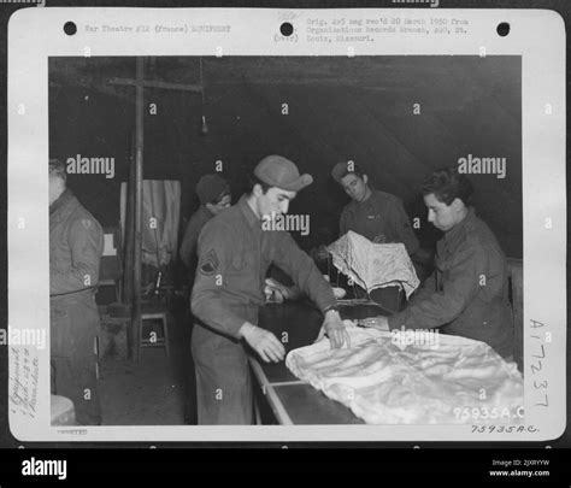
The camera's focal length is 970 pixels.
Prompt: what is distance of the man wearing dark cap near 245,293 to the camera
Use meters.
Response: From the lens, the man wearing dark cap near 245,293 is about 4.54m away.

Prompt: what is distance of the man standing in background near 74,297 to the camera
Use meters.
Response: From the lens, the man standing in background near 74,297 is about 4.59m away.

Prompt: what is distance of the dark trousers near 75,356 to the camera
Use meters.
Response: From the lens, the dark trousers near 75,356 is about 4.62m away.

